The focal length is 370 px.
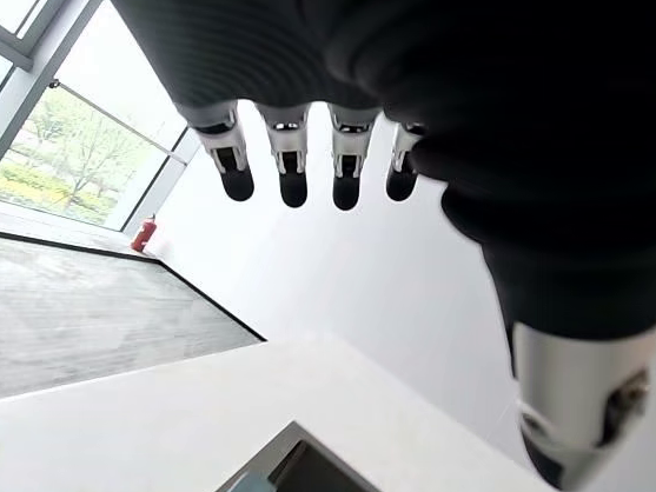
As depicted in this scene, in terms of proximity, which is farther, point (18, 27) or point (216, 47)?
point (18, 27)

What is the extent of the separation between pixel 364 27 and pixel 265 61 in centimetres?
3.1

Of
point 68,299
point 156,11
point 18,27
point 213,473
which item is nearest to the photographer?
point 156,11

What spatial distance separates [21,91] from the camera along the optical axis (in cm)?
216.3

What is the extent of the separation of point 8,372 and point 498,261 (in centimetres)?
149.3

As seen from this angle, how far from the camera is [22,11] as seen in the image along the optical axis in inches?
81.67

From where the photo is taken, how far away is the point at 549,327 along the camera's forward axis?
0.069m

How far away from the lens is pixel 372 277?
6.685 feet

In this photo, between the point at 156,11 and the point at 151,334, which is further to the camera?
the point at 151,334

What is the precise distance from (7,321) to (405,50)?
5.545 feet

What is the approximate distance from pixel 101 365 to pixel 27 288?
1.568 ft

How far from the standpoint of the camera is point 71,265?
1.842m

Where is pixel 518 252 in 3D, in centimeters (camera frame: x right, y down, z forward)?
(3.3, 0.1, 6.1)

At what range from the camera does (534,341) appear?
0.074m

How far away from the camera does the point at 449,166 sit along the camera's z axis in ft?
0.203

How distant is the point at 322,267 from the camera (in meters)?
2.169

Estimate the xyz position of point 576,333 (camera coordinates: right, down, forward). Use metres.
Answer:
(0.048, 0.017, 0.067)

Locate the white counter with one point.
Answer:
[110,423]
